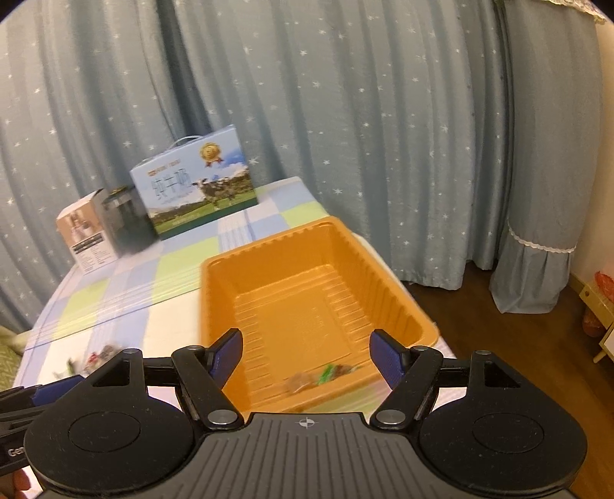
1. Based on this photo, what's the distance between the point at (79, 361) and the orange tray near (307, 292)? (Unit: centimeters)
about 42.9 centimeters
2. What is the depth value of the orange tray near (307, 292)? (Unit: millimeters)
about 406 millimeters
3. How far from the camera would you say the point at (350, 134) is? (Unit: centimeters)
about 84.9 centimeters
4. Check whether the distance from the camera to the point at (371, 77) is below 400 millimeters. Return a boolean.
false
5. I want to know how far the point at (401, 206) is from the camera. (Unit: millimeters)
about 1145 millimeters
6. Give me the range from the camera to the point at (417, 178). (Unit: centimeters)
about 105.3 centimeters
